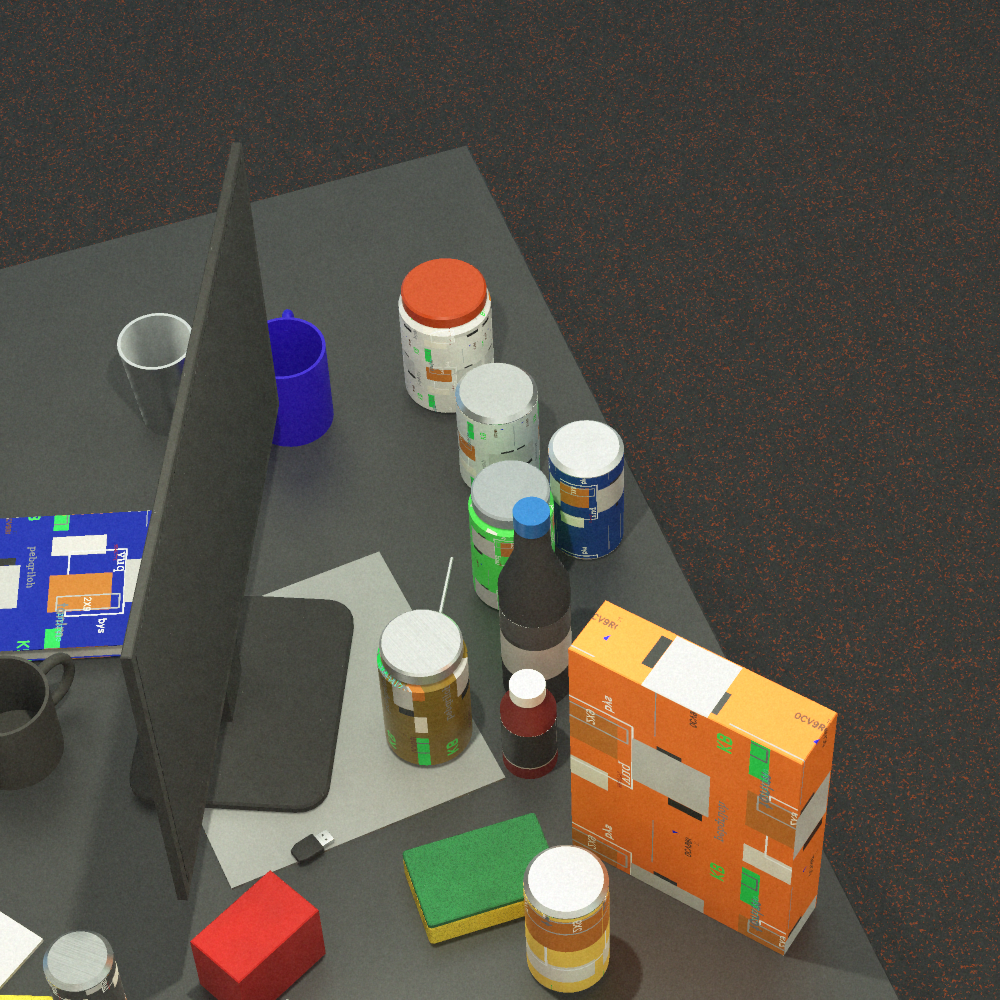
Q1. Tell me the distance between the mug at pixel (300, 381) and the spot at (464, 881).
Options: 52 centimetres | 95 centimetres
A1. 52 centimetres

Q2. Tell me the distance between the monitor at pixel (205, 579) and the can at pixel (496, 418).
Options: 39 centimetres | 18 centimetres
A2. 39 centimetres

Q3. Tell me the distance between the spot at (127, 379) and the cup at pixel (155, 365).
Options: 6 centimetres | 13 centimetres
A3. 6 centimetres

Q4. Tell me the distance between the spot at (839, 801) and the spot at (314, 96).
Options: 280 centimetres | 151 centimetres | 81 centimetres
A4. 151 centimetres

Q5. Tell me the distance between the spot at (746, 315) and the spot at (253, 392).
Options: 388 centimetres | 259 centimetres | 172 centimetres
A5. 172 centimetres

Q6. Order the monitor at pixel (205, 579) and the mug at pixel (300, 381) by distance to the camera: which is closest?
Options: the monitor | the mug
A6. the monitor

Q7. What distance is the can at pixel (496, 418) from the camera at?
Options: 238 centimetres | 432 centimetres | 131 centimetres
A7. 238 centimetres

